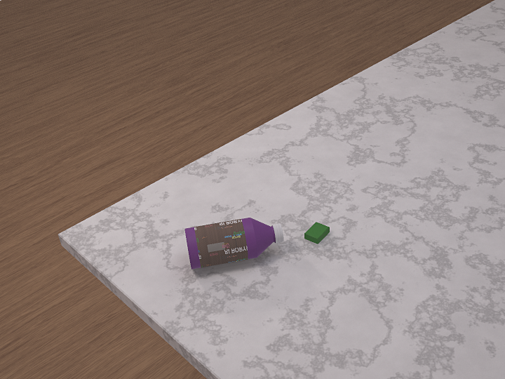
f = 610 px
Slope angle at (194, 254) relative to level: 68°
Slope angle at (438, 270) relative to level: 0°
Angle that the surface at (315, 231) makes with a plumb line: 90°
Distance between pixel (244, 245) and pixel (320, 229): 5.7 inches
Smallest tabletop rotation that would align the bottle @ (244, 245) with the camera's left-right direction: 10°
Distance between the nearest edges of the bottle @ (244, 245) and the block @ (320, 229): 1.6 inches
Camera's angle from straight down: 54°
